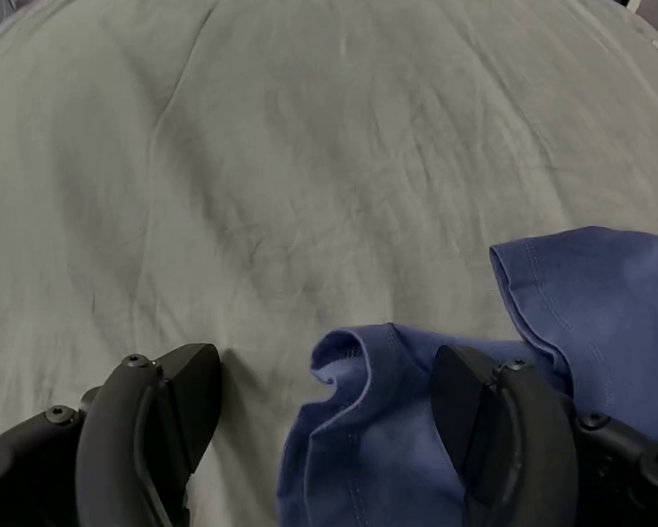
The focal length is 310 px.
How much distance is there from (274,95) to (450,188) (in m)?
0.104

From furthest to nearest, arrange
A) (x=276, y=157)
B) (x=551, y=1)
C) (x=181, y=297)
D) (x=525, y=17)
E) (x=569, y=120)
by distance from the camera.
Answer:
(x=551, y=1) → (x=525, y=17) → (x=569, y=120) → (x=276, y=157) → (x=181, y=297)

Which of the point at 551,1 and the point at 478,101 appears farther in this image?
the point at 551,1

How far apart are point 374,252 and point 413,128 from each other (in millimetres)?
70

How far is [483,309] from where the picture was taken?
0.385 ft

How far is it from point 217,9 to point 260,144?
0.179 metres

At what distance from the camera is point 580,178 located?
0.134 meters

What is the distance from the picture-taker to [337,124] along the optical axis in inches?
5.50

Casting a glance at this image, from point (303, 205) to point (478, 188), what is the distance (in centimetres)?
8.0

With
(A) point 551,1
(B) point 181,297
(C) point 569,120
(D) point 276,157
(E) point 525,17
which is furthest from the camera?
(A) point 551,1

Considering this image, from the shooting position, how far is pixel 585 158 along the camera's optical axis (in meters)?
0.140

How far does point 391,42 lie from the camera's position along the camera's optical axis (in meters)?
0.171

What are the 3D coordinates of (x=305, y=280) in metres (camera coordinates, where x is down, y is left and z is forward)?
(0.007, 0.009, 0.118)

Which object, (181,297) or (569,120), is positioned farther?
(569,120)

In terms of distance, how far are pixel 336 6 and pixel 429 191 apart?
7.61 inches

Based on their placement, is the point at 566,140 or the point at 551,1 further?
the point at 551,1

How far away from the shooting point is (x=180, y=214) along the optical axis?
12.0 cm

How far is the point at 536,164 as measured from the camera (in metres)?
0.136

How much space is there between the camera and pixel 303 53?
0.162m

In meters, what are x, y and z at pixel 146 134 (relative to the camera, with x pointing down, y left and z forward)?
(-0.066, 0.099, 0.137)

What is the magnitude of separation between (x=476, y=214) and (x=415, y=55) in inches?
4.85

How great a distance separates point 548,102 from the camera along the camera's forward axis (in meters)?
0.156

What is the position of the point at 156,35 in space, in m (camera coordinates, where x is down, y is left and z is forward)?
(-0.179, 0.144, 0.177)
